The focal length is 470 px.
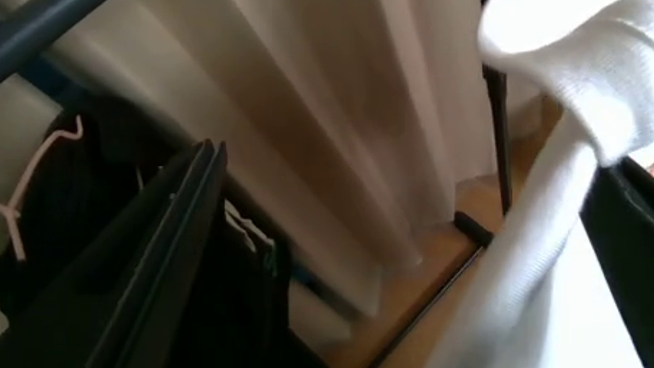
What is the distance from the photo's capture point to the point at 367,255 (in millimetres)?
1251

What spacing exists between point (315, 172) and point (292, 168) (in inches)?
2.05

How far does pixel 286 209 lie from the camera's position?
0.847m

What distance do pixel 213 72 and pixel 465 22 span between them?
46.0 cm

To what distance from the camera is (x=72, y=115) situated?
0.449m

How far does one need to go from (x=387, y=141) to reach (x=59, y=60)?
621mm

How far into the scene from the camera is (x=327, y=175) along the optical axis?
0.901 metres

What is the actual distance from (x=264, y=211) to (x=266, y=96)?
19.2cm

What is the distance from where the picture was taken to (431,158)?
1.042 meters

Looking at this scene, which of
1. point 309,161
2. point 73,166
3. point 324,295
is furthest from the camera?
point 324,295

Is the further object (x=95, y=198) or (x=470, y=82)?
(x=470, y=82)

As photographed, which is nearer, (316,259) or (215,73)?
(215,73)

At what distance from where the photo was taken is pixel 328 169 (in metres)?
0.884

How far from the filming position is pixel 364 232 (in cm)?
113.5

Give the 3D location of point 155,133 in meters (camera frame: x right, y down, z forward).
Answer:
(-0.189, -0.056, 0.532)

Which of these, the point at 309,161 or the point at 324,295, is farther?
the point at 324,295

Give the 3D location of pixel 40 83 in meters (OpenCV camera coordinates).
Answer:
(-0.269, -0.095, 0.456)

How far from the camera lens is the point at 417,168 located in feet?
3.487

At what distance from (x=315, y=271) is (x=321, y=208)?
140mm

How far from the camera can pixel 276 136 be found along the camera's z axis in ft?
2.535

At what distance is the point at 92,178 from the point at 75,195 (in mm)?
27

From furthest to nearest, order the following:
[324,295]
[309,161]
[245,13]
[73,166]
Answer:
[324,295]
[309,161]
[245,13]
[73,166]

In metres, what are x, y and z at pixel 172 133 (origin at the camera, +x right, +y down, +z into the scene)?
(-0.180, -0.060, 0.563)
